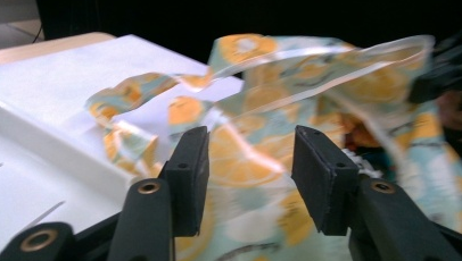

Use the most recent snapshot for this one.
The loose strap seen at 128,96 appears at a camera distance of 0.25 m.
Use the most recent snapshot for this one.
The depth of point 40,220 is 0.17 m.
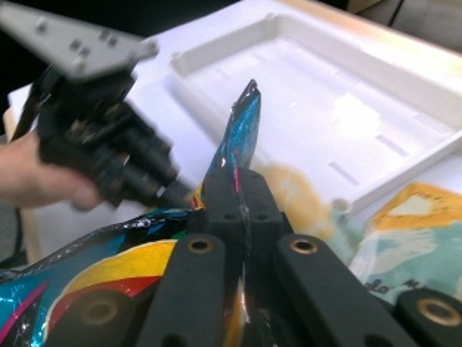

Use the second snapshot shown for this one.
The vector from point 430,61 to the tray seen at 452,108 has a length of 0.14 m.
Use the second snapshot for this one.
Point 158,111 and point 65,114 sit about 0.23 m from each other.
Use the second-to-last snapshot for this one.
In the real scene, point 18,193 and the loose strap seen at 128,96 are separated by 0.12 m, point to point.
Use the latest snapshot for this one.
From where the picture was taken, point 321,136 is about 0.36 m away.
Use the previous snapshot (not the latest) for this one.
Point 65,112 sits 0.26 m from the camera.
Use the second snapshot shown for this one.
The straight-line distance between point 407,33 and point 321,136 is 1.70 m.
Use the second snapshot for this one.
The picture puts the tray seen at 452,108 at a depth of 0.34 m.
